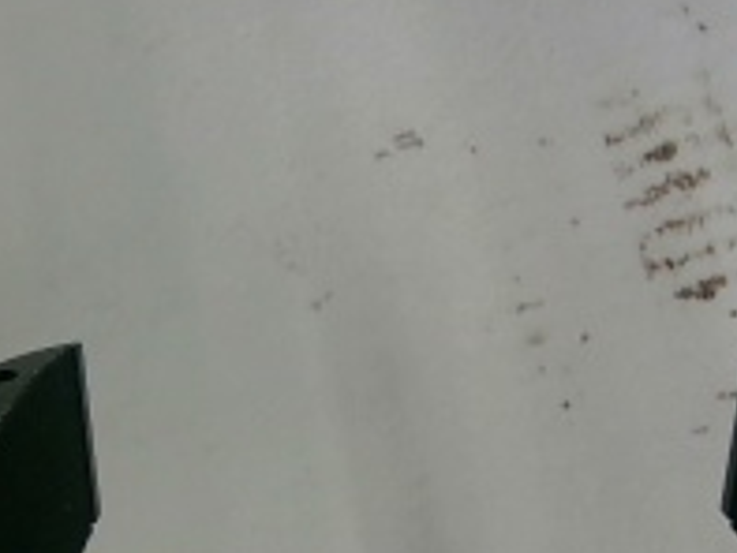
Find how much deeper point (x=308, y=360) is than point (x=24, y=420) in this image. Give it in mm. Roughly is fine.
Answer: 170 mm
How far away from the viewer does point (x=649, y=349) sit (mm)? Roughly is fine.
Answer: 255 mm
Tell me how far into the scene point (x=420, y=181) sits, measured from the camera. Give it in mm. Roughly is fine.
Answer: 264 mm
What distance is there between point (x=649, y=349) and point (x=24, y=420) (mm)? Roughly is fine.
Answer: 212 mm
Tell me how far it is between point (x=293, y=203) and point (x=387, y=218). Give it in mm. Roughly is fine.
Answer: 30 mm
